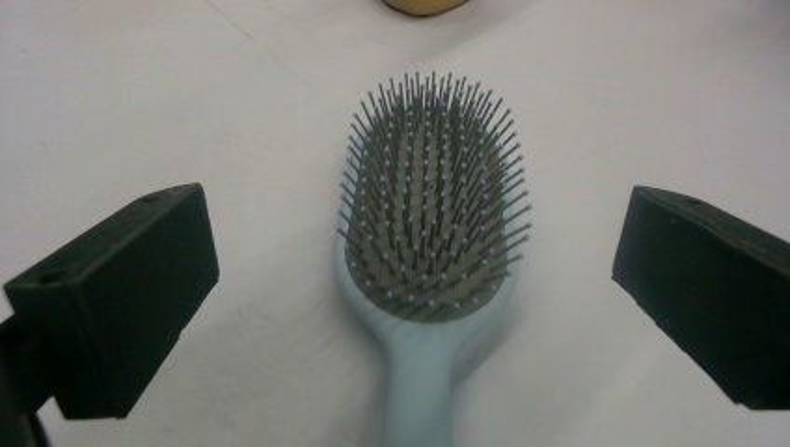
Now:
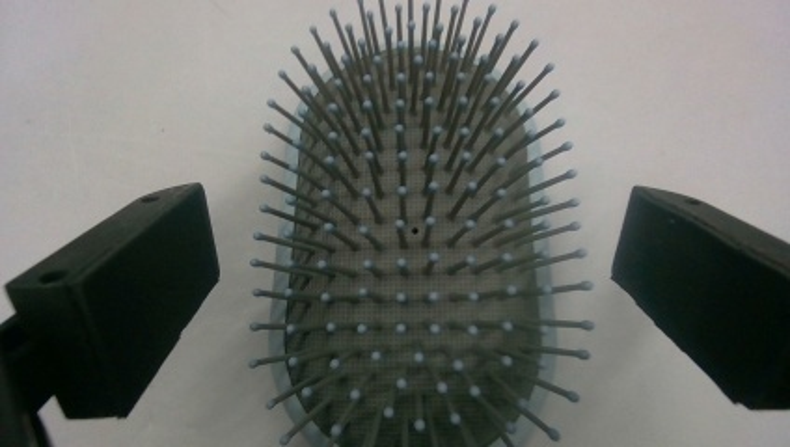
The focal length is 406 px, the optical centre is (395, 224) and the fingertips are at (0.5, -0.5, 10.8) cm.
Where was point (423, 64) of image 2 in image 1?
[442, 118]
